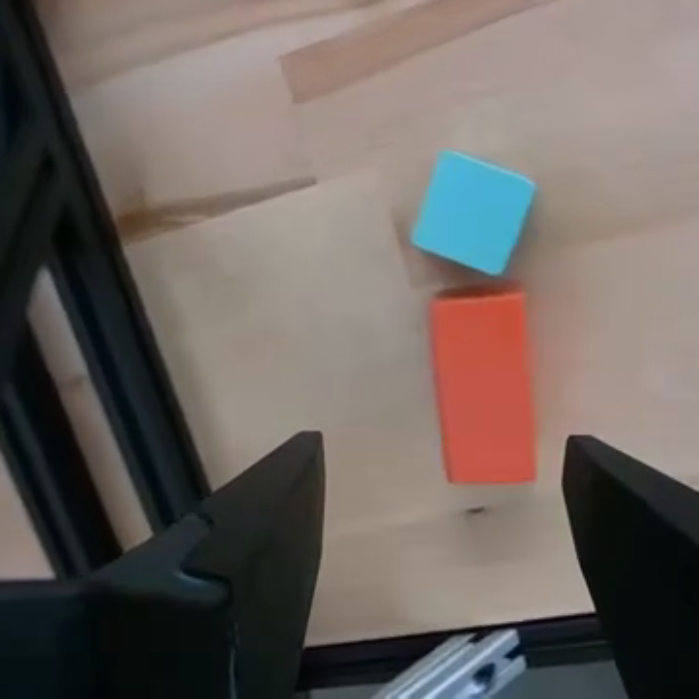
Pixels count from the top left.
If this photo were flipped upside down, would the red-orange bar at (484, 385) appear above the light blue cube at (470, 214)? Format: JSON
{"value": "yes"}
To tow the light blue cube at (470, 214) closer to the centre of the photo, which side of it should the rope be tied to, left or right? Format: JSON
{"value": "left"}
